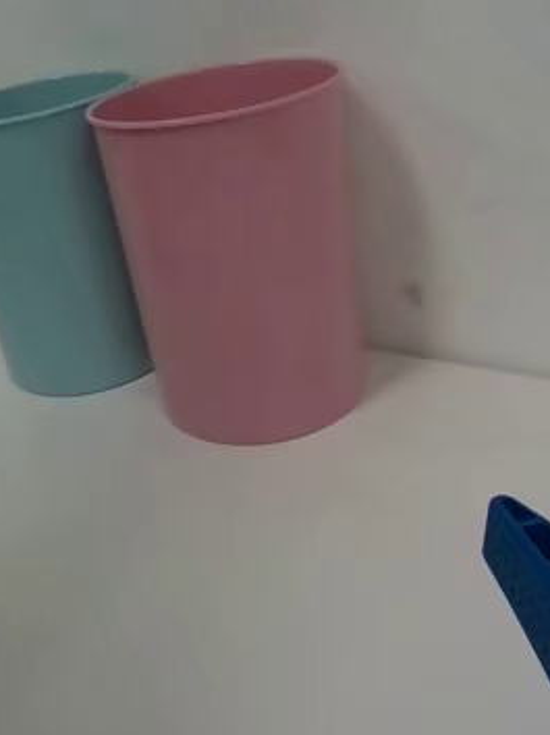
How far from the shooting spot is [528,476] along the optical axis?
0.491 m

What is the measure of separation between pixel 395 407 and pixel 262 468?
0.106 m

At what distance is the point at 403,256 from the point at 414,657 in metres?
0.296

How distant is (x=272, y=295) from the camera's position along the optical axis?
49.7cm

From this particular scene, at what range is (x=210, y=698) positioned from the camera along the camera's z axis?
1.256 ft

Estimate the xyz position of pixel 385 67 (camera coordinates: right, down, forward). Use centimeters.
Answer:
(7.1, -19.5, 52.6)

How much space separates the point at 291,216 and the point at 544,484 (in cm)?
20.7

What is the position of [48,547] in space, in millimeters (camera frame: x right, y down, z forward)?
(-135, 107, 484)

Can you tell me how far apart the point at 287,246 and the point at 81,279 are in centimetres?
18.1

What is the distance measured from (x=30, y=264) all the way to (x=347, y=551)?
299 mm

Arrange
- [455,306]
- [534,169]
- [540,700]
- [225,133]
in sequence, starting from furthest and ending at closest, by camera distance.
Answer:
[455,306], [534,169], [225,133], [540,700]

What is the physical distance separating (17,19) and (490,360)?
1.559 feet

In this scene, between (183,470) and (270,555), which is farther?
(183,470)

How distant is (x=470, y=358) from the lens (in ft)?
1.991

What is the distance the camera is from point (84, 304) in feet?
1.964

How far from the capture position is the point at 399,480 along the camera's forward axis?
50.1 cm

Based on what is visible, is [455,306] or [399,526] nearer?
[399,526]

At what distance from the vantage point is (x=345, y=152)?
0.543 m

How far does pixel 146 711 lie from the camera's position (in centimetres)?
38.0

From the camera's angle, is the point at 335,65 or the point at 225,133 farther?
the point at 335,65

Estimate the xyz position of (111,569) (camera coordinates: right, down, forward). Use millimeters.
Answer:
(-93, 114, 463)

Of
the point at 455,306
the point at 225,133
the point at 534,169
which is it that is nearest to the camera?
the point at 225,133

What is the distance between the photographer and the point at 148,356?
0.651m
